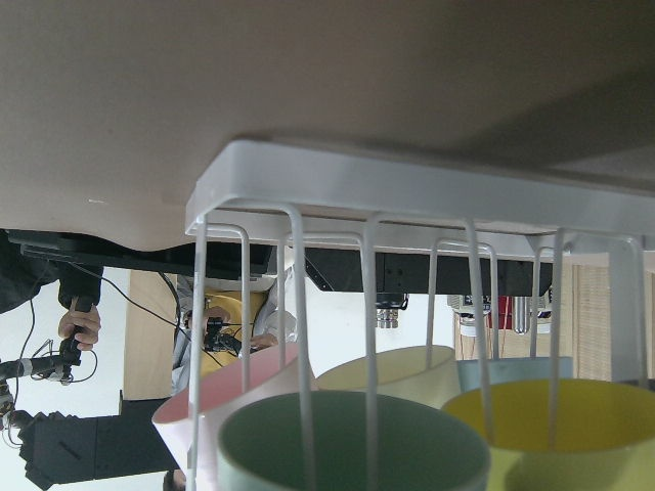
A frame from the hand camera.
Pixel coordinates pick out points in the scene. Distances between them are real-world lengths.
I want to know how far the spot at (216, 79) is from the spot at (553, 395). around 169 mm
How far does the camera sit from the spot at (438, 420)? around 157 mm
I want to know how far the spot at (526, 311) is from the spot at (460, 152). around 630 mm
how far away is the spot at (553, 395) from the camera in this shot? around 183 mm
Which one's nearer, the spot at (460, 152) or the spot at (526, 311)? the spot at (460, 152)
